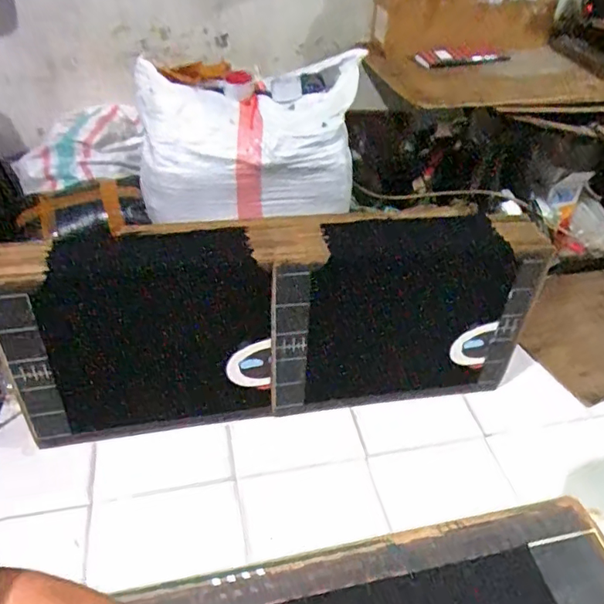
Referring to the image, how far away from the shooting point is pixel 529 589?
61.5 centimetres

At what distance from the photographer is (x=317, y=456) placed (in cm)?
163.6

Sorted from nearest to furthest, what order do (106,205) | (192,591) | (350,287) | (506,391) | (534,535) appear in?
(192,591), (534,535), (350,287), (106,205), (506,391)

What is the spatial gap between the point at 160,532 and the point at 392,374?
0.856 metres

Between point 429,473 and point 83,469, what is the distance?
3.426 feet

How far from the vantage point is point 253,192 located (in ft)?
4.862

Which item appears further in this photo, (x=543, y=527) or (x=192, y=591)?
(x=543, y=527)

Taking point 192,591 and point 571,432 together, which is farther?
point 571,432

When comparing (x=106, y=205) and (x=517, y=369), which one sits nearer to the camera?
(x=106, y=205)

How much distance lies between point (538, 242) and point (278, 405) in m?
0.924

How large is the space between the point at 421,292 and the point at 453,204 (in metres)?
0.586

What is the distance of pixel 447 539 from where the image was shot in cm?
65.0

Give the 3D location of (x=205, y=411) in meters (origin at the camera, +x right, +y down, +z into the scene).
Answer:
(-0.307, 0.346, 1.649)

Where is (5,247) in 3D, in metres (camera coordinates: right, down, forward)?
(-0.738, -0.135, 1.296)

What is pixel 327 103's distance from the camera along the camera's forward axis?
4.798 feet

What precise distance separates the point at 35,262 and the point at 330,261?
2.459ft

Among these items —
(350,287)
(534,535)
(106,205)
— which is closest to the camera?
(534,535)

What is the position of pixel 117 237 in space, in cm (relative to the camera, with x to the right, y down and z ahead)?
(-51.7, -18.1, 146.3)

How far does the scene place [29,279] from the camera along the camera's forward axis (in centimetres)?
126.8

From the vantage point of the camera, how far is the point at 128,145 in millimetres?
1758

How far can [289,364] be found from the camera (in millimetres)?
1615

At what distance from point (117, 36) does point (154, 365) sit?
1150 mm

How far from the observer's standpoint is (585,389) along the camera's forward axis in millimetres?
1904
